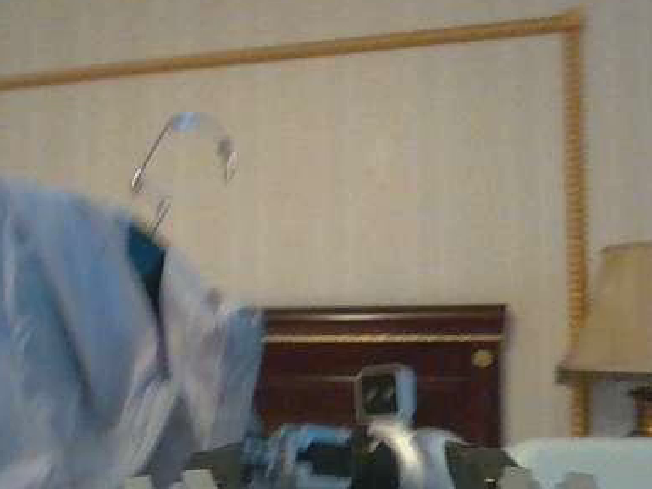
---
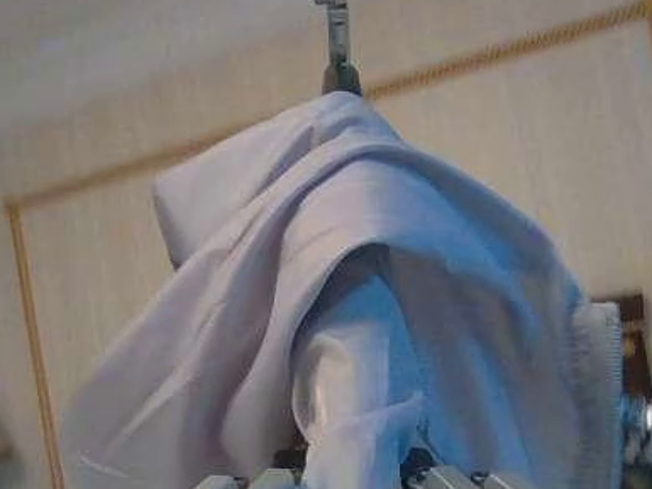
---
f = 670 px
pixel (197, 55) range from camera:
2.4 metres
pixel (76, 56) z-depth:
2.6 metres
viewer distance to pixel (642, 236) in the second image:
1.9 metres
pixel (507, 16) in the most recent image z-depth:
2.1 metres
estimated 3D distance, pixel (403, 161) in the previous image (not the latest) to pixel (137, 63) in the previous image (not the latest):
1.0 metres
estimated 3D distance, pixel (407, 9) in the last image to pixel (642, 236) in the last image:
1.0 metres
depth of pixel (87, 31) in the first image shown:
2.4 metres
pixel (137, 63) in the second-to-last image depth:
2.3 metres
